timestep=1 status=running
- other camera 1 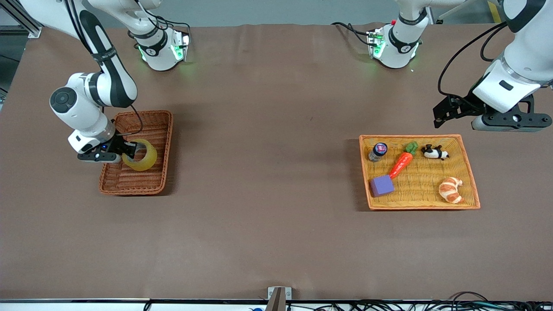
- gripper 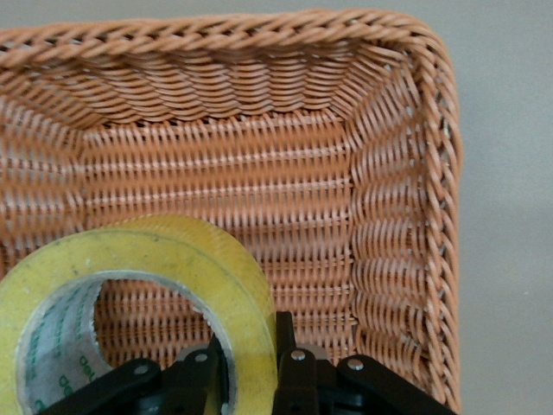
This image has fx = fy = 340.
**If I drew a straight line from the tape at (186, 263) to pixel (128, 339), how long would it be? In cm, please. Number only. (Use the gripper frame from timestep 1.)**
14.0

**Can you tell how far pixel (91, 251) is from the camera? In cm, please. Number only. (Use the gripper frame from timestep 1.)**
10.8

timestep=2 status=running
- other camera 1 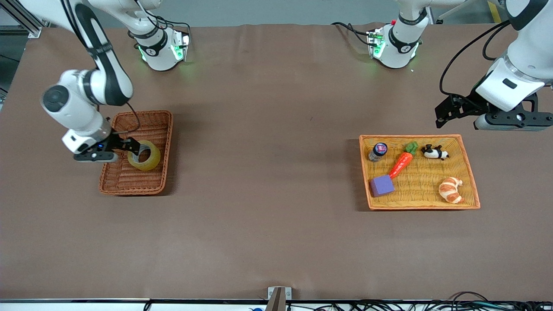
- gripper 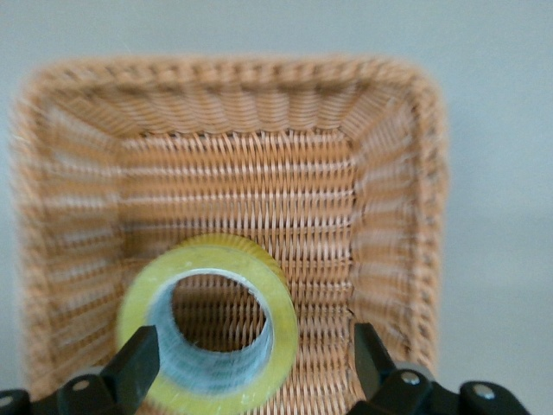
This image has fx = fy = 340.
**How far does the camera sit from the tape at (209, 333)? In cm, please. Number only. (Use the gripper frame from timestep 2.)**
24.9

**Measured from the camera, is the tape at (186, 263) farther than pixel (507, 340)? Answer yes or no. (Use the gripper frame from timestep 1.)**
No.

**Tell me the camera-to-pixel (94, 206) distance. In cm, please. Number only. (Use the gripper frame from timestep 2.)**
22.6

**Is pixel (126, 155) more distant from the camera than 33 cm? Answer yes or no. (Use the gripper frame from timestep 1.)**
No.

